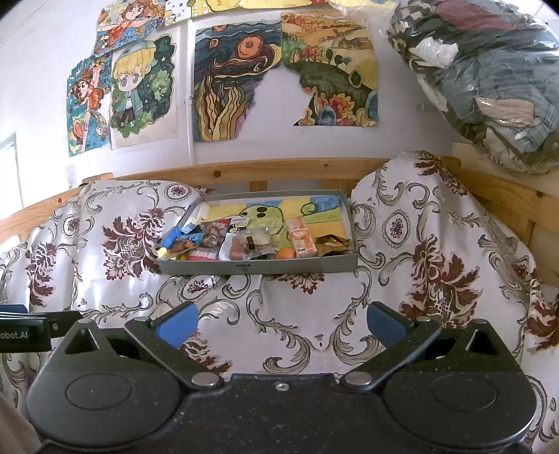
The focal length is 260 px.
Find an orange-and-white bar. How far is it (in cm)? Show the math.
Position in the image: (300, 238)
Opposite edges: (291, 241), (311, 234)
Size in the image = √((311 − 291)² + (241 − 234)²) = 21 px
Actual size ≈ 3.7 cm
Depth = focal length × actual size / size in the image = 260 × 3.7 / 21 = 45.8 cm
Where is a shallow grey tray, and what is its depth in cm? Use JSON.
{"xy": [258, 267], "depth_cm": 42.4}
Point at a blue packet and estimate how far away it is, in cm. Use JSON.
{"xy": [183, 241], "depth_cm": 46.9}
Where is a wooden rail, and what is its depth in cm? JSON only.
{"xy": [279, 171], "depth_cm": 65.7}
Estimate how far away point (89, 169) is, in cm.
73.2
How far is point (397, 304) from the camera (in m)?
0.324
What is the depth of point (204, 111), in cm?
66.1
